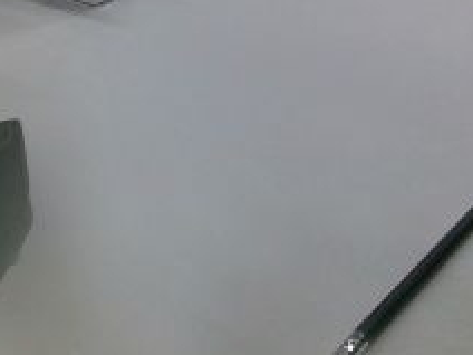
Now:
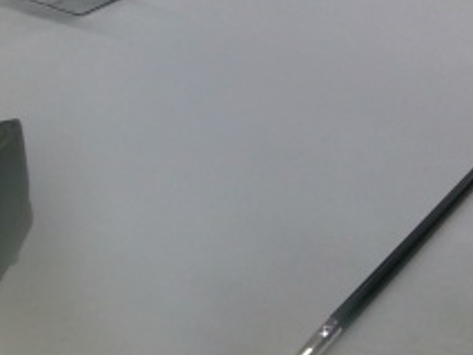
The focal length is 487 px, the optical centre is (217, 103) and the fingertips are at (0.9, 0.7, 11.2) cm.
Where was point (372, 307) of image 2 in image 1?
[400, 319]
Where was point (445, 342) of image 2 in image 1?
out of view
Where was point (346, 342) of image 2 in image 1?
out of view
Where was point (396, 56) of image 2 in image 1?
[419, 51]
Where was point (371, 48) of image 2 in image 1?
[393, 42]
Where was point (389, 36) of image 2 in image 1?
[412, 30]
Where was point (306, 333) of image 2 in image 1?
[330, 346]
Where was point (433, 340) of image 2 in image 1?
out of view
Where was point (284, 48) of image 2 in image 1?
[303, 41]
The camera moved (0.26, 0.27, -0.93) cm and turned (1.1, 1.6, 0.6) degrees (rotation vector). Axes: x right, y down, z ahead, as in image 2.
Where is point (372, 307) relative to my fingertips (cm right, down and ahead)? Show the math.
Match in image 1: (400, 319)
Lens distortion: small
Corrected for the turn = (400, 319) rotated by (-1.1, -1.6, -0.6) degrees = (388, 326)
Shift in y = 326 − 307 = 19 px
Pixels from centre = 326 − 103 = 223 px
Depth = (focal length × move down − pixels from centre × move ahead) ÷ shift = (487 × 0.27 − 223 × (-0.93)) ÷ 19 = (131.49 − (-207.39)) ÷ 19 = 338.88 ÷ 19 = 17.8 cm
Right of the camera = (x − centre x) × depth ÷ focal length = (372 − 217) × 17.8 ÷ 487 = 5.7 cm
Down from the camera = (y − centre y) × depth ÷ focal length = (307 − 103) × 17.8 ÷ 487 = 7.5 cm
From the fingertips = (right, down, depth) − fingertips = (5.7, 7.5, 17.8) − (0.9, 0.7, 11.2) = (4.8, 6.8, 6.6) cm
Between the fingers? no
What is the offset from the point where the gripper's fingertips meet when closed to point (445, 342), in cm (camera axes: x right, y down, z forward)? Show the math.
Match in image 1: out of view, so can't triangulate
Estimated depth ≈ 15.8 cm
Right of the camera = (x − centre x) × depth ÷ focal length = (445 − 217) × 15.8 ÷ 487 = 7.4 cm
Down from the camera = (y − centre y) × depth ÷ focal length = (342 − 103) × 15.8 ÷ 487 = 7.8 cm
From the fingertips = (right, down, depth) − fingertips = (7.4, 7.8, 15.8) − (0.9, 0.7, 11.2) = (6.5, 7.1, 4.6) cm
Between the fingers? no
